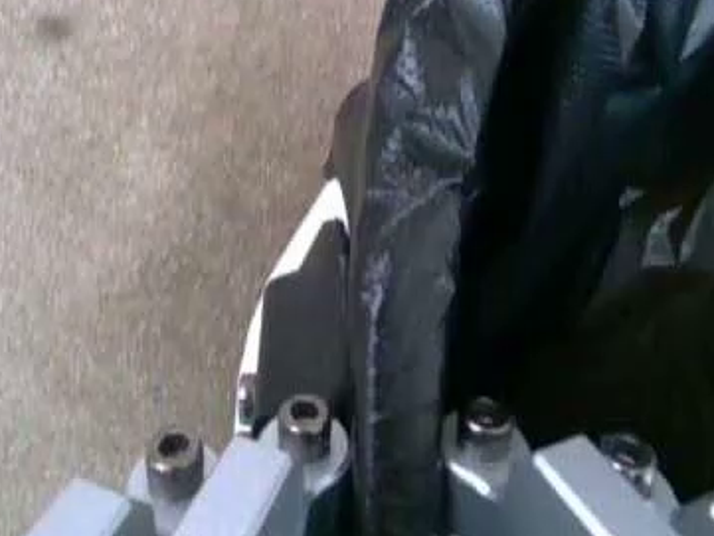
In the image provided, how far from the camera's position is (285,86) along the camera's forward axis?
15.30 inches

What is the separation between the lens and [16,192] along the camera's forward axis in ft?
1.051

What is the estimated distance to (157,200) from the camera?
0.350 m

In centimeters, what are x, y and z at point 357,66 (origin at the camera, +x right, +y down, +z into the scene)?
(0.0, -9.7, 41.0)

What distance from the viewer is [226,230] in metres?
0.365

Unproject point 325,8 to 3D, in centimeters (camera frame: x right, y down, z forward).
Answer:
(-2.0, -12.3, 40.4)

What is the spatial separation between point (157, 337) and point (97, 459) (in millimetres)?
57

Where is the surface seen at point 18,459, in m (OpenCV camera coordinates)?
(-0.172, 0.073, 0.310)

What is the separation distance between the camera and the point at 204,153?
1.195 ft

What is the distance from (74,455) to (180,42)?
7.21 inches

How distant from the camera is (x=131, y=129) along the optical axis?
348 millimetres

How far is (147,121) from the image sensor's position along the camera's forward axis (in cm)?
35.2

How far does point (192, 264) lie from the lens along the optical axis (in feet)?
1.166

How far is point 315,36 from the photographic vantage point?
40.0 cm

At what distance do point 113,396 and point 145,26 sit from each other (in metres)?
0.158

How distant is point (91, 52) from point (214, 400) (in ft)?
0.530

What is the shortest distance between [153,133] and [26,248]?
83mm
